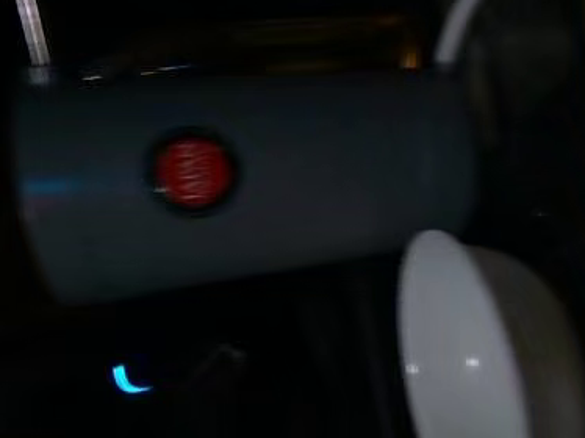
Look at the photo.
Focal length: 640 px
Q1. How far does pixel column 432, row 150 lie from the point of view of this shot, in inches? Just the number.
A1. 14.8

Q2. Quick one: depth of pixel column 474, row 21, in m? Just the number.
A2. 0.381

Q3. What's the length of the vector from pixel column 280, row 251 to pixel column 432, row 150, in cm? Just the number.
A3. 10.8

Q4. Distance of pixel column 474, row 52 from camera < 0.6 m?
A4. Yes

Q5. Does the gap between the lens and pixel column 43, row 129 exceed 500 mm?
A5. No

